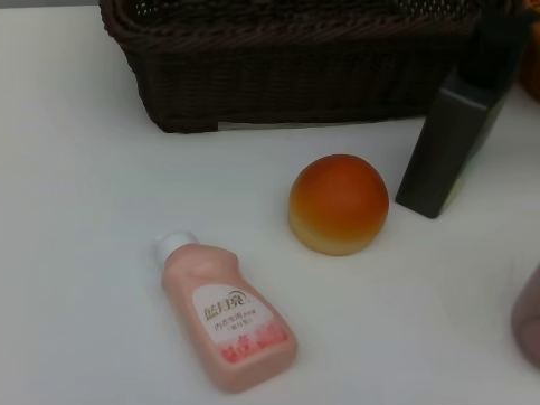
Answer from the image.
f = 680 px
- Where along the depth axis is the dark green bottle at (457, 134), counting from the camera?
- 43 cm
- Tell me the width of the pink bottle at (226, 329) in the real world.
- 5 cm
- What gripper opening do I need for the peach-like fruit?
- 7 cm
